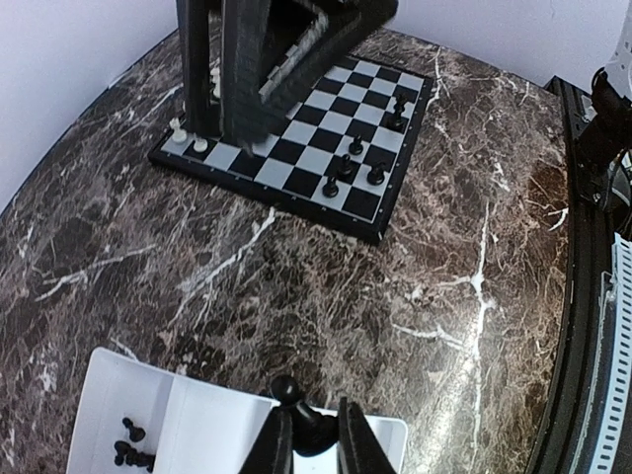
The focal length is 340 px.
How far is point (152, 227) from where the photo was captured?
13.23 inches

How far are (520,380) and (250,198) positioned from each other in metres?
0.33

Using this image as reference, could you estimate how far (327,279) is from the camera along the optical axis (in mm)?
309

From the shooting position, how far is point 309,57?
0.10 meters

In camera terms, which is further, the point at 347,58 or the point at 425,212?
the point at 347,58

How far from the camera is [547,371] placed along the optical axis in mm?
258

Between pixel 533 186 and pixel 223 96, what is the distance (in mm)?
405

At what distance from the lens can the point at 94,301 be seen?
0.30 meters

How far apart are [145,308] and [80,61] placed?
0.42m

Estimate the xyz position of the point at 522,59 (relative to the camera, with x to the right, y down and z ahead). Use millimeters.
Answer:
(412, -341, 497)

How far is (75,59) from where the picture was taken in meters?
0.40

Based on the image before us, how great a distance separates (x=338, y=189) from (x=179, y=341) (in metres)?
0.21

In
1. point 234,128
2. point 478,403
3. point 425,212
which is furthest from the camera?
point 425,212

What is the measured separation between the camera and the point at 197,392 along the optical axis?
0.850ft

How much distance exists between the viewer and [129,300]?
0.30 m

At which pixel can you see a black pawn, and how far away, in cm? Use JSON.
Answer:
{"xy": [293, 394], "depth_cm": 8.6}

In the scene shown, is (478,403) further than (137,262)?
No

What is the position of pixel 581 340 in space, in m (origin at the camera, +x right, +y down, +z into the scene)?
(0.292, 0.109, 0.268)
